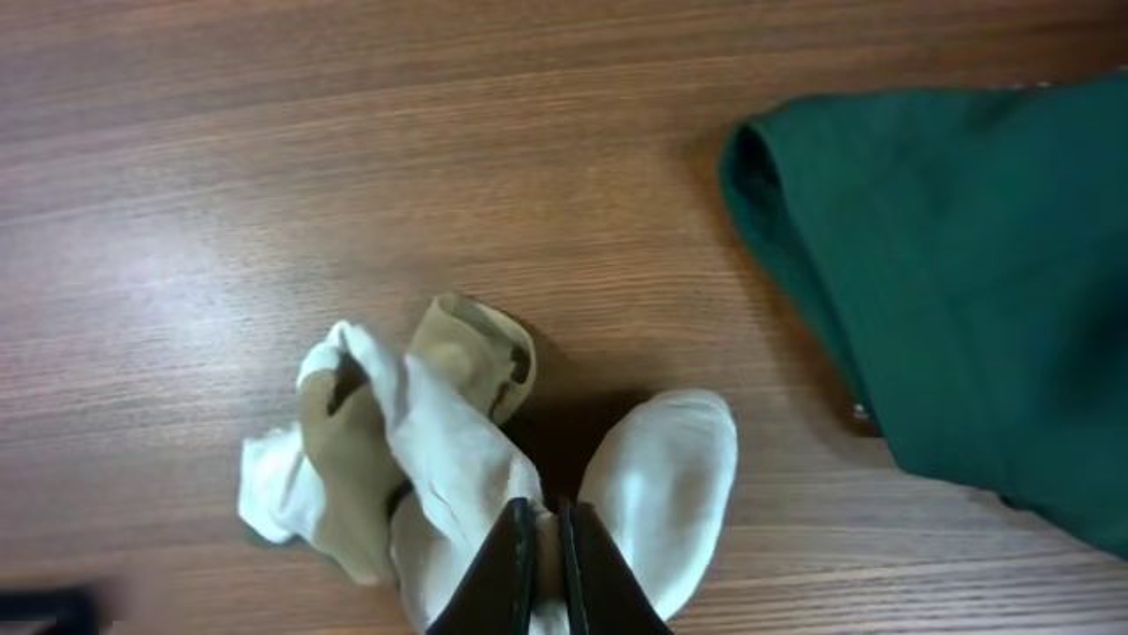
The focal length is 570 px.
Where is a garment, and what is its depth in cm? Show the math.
Position in the image: (926, 201)
Opposite edges: (924, 90), (924, 475)
Size in pixels = 475 − 90 = 385 px
Physical size ≈ 16.9 cm
Distance = focal length × physical size ÷ size in pixels = 570 × 16.9 ÷ 385 = 25.0 cm
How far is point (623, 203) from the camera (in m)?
0.296
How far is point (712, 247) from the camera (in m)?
0.292
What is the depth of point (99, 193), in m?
0.312
